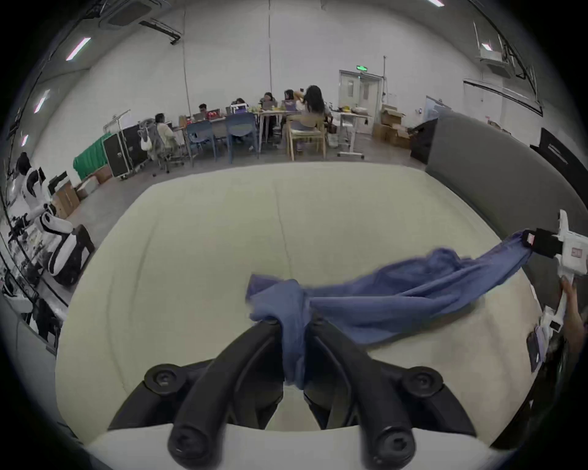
Q1. Pixel (427,200) and pixel (234,90): how much farther off is the second one in centimetres? A rough figure will do.
A1. 303 centimeters

Q2. Pixel (207,233) and pixel (247,154): how much farther off is the second one in centimetres? A rough figure will do.
A2. 247 centimeters

Q3. Pixel (182,181) and pixel (249,99): how much farther off is the second one in centimetres? A rough figure will do.
A3. 310 centimeters

